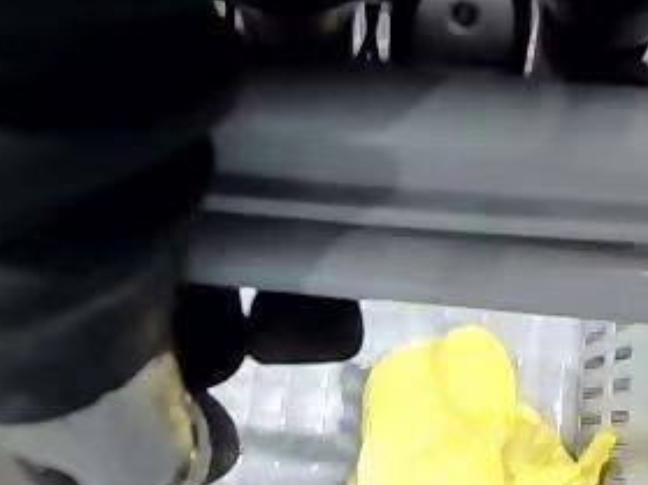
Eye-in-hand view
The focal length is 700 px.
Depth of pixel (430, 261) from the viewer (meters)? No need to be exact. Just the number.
0.08
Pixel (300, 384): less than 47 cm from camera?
yep
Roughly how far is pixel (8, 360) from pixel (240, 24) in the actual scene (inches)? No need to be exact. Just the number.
2
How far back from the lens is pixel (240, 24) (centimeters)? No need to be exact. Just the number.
10
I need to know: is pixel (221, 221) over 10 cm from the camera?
nope
